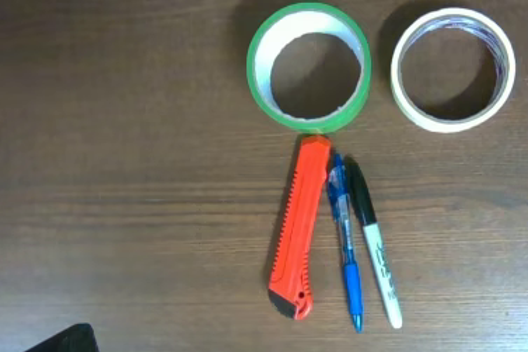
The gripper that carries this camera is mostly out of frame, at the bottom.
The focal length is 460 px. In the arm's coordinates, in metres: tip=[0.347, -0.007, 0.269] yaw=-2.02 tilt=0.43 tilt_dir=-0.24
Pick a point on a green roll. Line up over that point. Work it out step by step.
Green roll: at (301, 20)
Where the gripper would land: (353, 220)
Error right in the image ≈ -0.040 m
Error up in the image ≈ 0.154 m
Image right, in the arm's axes = (cos(yaw), sin(yaw)) = (cos(-2.02), sin(-2.02)) = (-0.434, -0.901)
Image up, in the arm's axes = (-sin(yaw), cos(yaw)) = (0.901, -0.434)
Move = error right × image right + error up × image up = -0.040 × (-0.434, -0.901) + 0.154 × (0.901, -0.434) = (0.156, -0.031) m
Target = tip + move = (0.347, -0.007) + (0.156, -0.031) = (0.503, -0.038) m
Distance to move = √(0.156² + (-0.031)²) = 0.159 m
Already lined up (within 0.02 m)? 0.159 ≥ 0.02, so no
